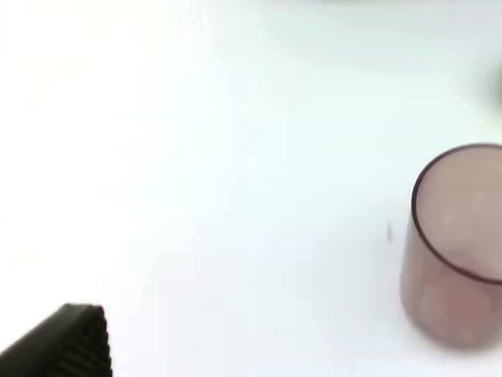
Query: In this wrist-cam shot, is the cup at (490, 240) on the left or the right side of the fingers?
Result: right
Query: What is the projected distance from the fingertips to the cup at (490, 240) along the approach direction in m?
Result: 0.200
